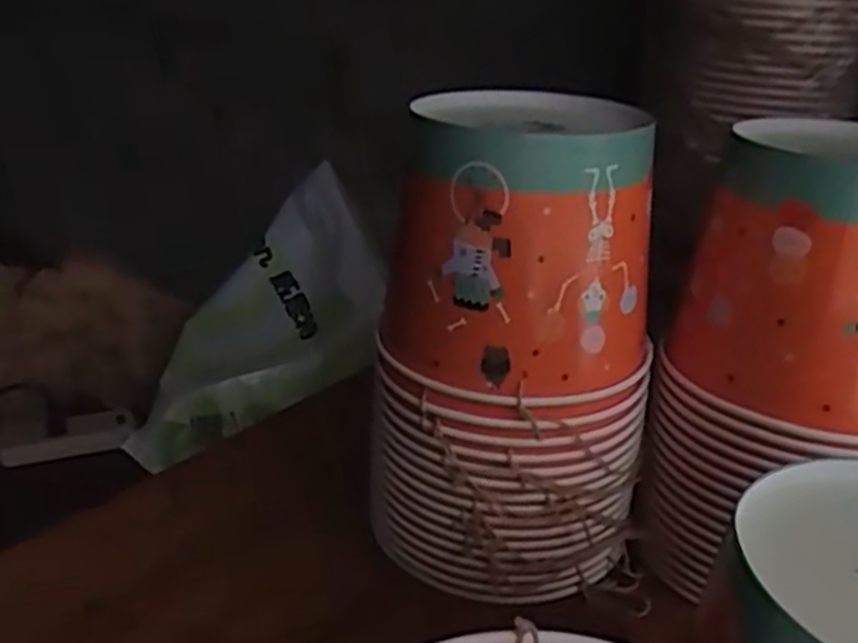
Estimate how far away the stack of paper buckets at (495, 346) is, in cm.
49.4
